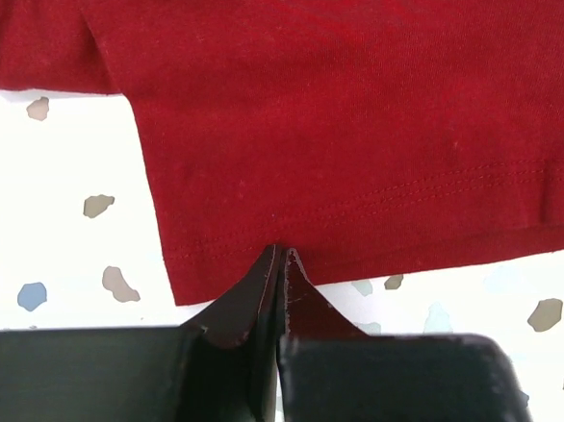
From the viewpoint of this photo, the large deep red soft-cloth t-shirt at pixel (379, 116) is 0.14 meters away.
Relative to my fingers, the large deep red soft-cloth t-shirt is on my right.
